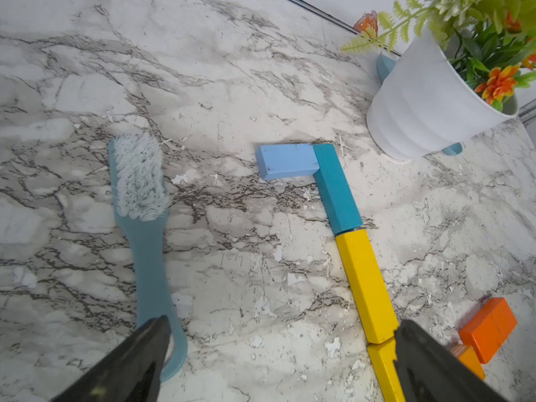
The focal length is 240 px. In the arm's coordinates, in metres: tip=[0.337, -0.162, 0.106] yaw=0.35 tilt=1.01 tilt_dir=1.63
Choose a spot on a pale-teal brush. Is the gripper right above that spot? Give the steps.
Pale-teal brush: at (151, 241)
Going straight down, the gripper lands at: (223, 327)
Offset right in the picture: about -0.059 m
Offset up in the picture: about 0.051 m
Picture right, in the arm's axes = (cos(yaw), sin(yaw)) = (cos(0.35), sin(0.35)) = (0.939, 0.343)
Picture up, in the arm's axes = (-sin(yaw), cos(yaw)) = (-0.343, 0.939)
Move = offset right * picture right + offset up * picture up = -0.059 * (0.939, 0.343) + 0.051 * (-0.343, 0.939) = (-0.073, 0.028) m
Goal = tip + move = (0.337, -0.162) + (-0.073, 0.028) = (0.264, -0.134) m
Length of the move = sqrt((-0.073)^2 + 0.028^2) = 0.078 m
Lined up (within 0.02 m)? 0.078 >= 0.02, so no
